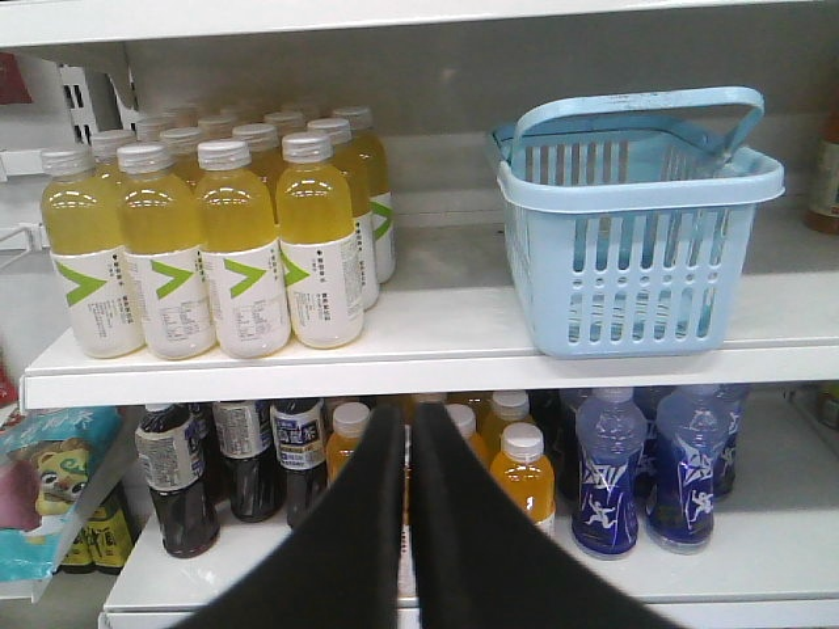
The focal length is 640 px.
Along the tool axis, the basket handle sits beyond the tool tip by 358 millimeters.
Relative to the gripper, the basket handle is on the right.
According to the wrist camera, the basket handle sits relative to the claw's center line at 31 millimeters up.
